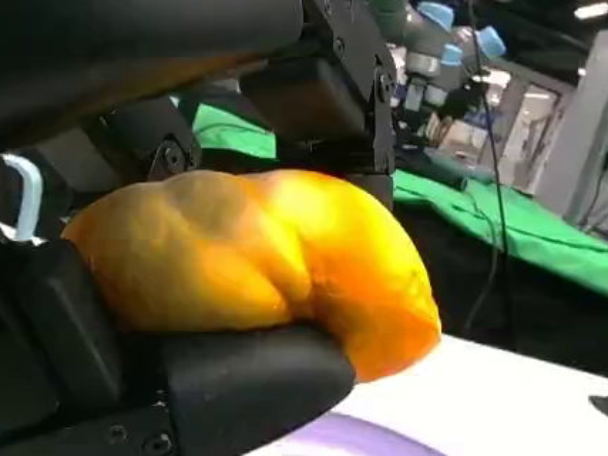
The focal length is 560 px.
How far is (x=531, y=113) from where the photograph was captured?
410.2 centimetres

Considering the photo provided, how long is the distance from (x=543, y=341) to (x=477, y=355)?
0.935ft

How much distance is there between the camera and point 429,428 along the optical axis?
359mm

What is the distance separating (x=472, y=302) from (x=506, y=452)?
0.403 meters

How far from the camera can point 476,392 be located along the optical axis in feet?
1.428

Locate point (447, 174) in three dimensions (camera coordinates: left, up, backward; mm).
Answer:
(-278, 104, -1081)

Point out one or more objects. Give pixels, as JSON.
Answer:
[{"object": "bread", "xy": [262, 257]}]

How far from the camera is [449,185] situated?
3.478ft

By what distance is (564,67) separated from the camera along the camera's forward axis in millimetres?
4771

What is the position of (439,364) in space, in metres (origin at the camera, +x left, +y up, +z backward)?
(-0.112, -0.113, -0.471)

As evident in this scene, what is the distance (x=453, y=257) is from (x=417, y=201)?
87 millimetres

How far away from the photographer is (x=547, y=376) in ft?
1.699

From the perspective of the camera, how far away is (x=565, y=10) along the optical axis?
15.286 feet

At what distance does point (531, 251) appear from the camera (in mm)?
733

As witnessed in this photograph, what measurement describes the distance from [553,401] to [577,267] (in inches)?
12.66

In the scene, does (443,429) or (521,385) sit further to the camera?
(521,385)

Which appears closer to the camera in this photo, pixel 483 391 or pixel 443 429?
pixel 443 429
